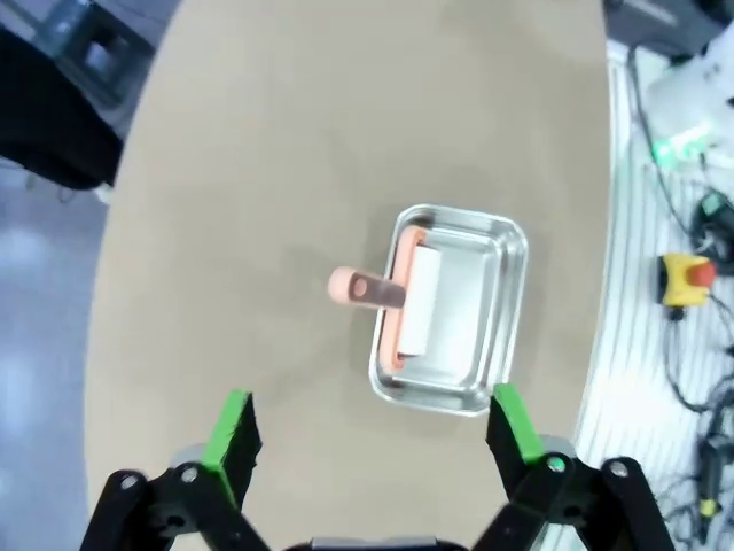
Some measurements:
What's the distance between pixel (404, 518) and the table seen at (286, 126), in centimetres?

The distance is about 45.9 cm.

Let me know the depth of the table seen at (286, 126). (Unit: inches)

Its depth is about 17.4 in.

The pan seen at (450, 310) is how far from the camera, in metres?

The camera is 0.424 m from the pan seen at (450, 310).

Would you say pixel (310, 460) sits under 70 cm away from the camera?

yes

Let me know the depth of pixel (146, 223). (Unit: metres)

0.442 m, roughly.

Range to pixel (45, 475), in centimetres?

Around 128.7 cm.

